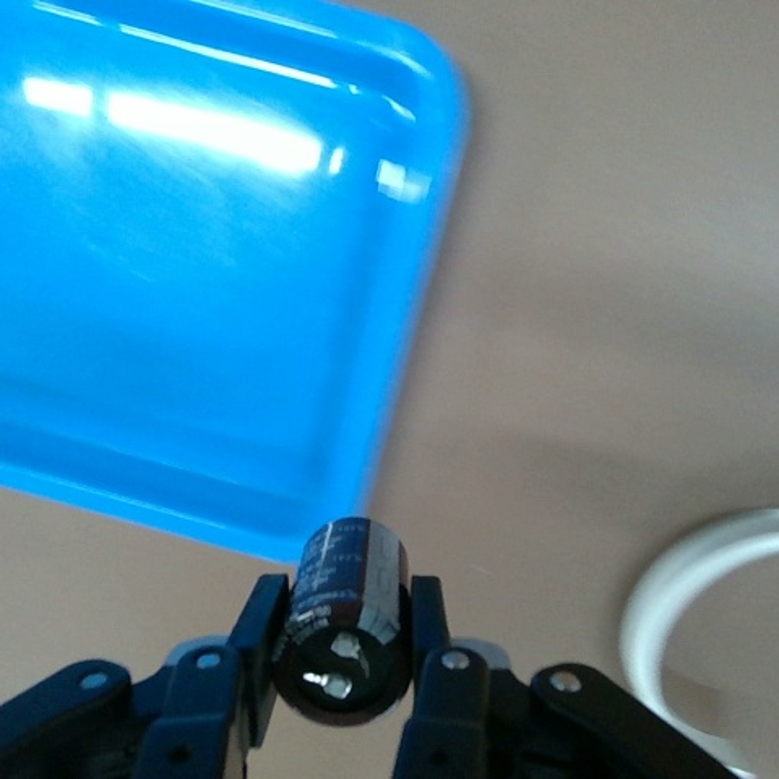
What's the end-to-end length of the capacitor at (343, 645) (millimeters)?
It's about 49 millimeters long.
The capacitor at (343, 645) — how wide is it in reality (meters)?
Around 0.025 meters, I'd say.
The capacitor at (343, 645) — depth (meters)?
I'd say 0.127 meters.
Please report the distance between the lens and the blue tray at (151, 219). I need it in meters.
About 0.316 meters.
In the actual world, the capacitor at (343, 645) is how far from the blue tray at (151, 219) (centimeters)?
About 26.0 centimeters, straight-line.
